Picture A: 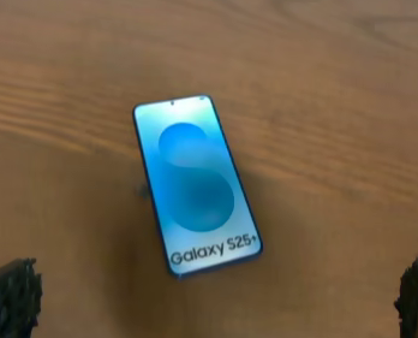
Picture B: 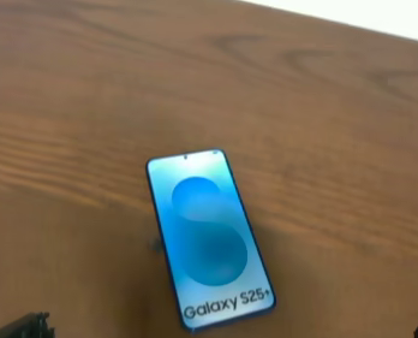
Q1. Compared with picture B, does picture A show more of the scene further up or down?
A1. down

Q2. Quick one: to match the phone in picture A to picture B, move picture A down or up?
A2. down

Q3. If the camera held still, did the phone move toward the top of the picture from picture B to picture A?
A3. yes

